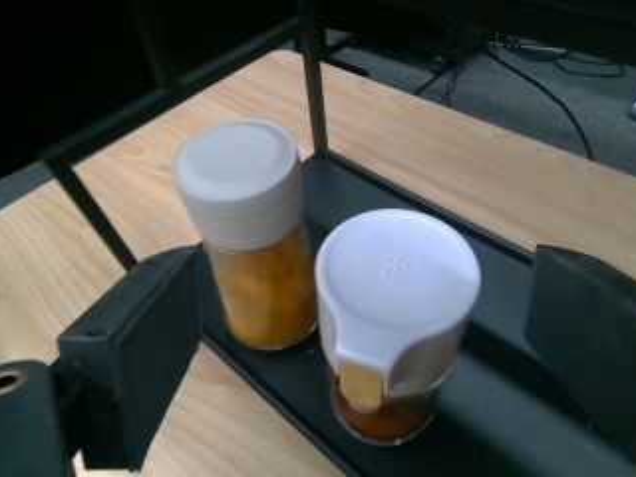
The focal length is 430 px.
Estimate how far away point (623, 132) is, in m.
1.359
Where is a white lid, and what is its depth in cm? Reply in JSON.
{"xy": [235, 167], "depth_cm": 18.6}
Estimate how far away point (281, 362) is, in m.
0.273
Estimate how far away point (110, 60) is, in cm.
103.8
